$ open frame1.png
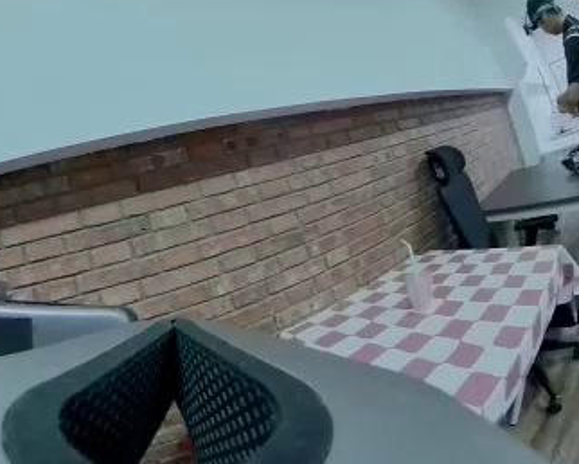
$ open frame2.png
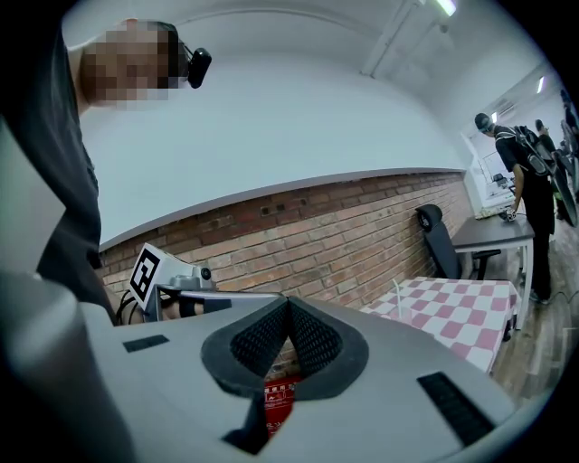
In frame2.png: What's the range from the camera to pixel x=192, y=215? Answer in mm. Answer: Roughly 584 mm.
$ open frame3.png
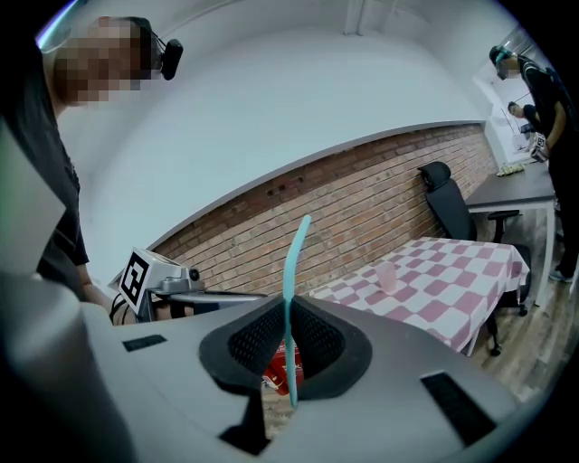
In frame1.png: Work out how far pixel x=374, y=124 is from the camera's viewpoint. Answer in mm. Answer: Close to 1239 mm.
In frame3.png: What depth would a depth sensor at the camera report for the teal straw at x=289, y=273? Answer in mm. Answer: It's 110 mm away.
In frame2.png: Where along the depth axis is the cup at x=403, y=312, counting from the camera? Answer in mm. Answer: 366 mm from the camera.
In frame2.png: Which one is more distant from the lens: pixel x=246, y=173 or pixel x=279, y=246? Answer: The more distant is pixel x=279, y=246.
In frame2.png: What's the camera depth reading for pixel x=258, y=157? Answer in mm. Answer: It's about 517 mm away.
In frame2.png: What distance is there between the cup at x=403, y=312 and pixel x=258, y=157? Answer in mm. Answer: Just about 819 mm.
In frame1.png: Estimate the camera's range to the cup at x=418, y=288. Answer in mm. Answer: About 833 mm.
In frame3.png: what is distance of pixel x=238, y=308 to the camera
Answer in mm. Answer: It's 82 mm away.
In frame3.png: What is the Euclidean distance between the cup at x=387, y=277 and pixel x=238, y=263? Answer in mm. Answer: That's roughly 786 mm.
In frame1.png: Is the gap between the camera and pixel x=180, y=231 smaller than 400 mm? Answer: No
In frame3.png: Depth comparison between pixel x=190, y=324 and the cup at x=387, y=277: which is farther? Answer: The cup at x=387, y=277 is the more distant one.
